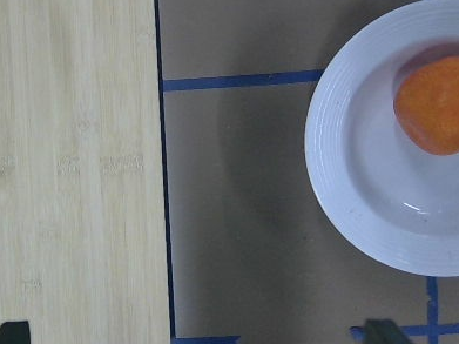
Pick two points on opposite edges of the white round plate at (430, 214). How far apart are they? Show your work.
True span ≈ 22.7 cm
Edge pixels: (413, 4), (413, 271)
Span in the image = 271 - 4 = 267 px
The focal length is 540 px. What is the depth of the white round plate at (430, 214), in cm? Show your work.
Depth = focal length · true span / span in the image = 540 · 22.7 / 267 = 45.9 cm
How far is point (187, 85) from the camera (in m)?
0.49
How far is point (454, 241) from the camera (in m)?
0.48
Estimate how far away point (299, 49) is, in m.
0.48
